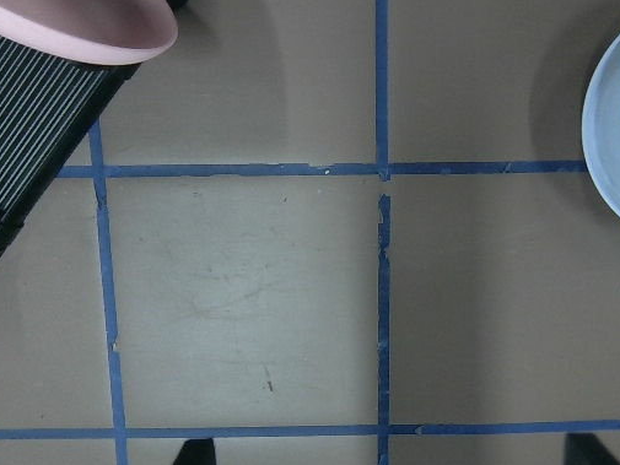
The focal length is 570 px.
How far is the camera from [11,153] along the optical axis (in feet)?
1.487

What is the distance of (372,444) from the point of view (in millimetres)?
521

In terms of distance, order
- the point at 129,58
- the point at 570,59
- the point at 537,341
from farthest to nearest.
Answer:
1. the point at 537,341
2. the point at 570,59
3. the point at 129,58

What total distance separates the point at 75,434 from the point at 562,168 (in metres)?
0.497

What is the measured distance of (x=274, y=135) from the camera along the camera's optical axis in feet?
1.573

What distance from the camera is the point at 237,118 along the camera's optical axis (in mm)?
478

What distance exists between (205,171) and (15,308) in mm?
210

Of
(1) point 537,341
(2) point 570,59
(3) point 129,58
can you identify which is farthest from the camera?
(1) point 537,341

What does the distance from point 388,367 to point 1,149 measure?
0.365 meters

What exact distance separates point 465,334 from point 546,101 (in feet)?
0.697

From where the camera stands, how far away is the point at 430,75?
0.466 meters

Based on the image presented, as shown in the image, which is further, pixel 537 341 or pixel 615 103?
pixel 537 341

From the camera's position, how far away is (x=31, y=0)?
31.6 centimetres

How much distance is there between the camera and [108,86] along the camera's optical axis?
0.451 m

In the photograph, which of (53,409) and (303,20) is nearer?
(303,20)

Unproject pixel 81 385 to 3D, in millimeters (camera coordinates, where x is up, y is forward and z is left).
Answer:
(-139, 523, 206)

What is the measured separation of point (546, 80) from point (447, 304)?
20.8 centimetres

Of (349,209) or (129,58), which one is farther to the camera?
(349,209)

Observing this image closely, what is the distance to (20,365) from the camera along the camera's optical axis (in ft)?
1.713

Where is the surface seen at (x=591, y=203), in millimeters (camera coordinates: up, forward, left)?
(26, 478, -243)

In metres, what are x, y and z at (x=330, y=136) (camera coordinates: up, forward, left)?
(0.080, 0.477, -0.018)

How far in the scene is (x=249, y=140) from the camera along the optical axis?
481 millimetres

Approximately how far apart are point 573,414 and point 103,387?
0.431m
